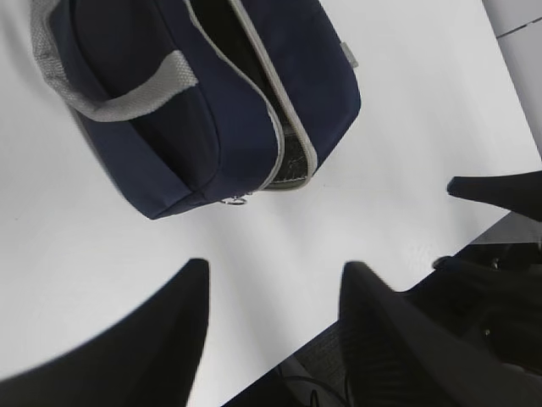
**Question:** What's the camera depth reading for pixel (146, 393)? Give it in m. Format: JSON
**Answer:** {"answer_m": 0.061}

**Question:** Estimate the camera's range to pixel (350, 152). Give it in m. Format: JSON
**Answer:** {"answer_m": 0.549}

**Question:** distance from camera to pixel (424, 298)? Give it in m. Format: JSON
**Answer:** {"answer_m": 0.566}

